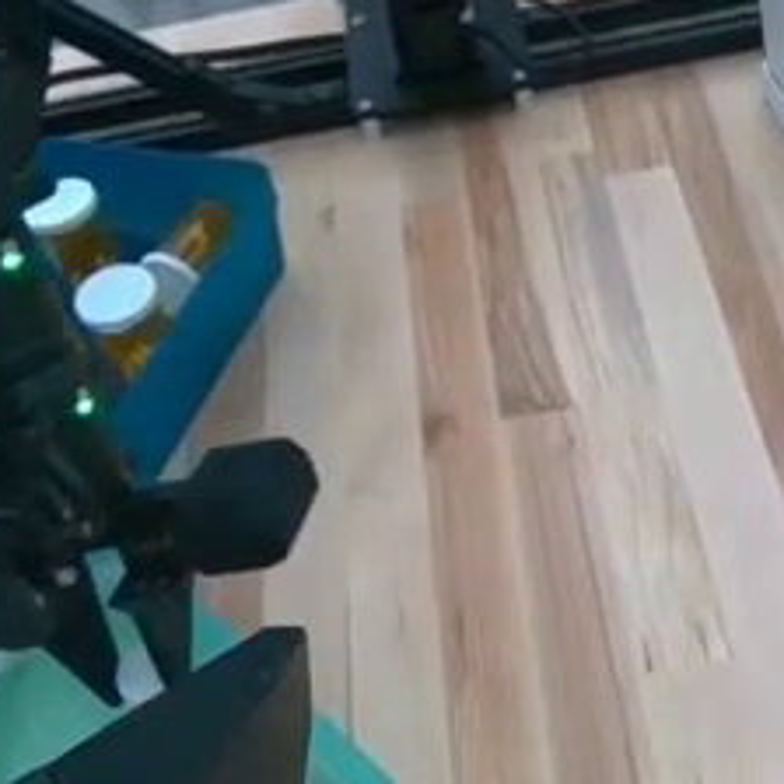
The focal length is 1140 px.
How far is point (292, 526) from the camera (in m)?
0.416
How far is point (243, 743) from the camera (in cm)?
8.6
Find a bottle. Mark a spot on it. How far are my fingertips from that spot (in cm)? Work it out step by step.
Where the fingertips would meet: pixel (576, 656), depth: about 10.9 cm
Bottle: pixel (117, 299), depth: about 62.9 cm
Ahead = object depth - fingertip depth = 62.9 - 10.9 = 52.0 cm
Right of the fingertips: about -20.5 cm
Down from the fingertips: about -11.0 cm
Straight-line distance = sqrt(ahead^2 + right^2 + down^2) = sqrt(52.0^2 + (-20.5)^2 + (-11.0)^2) = 57.0 cm
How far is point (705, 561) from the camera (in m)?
0.551
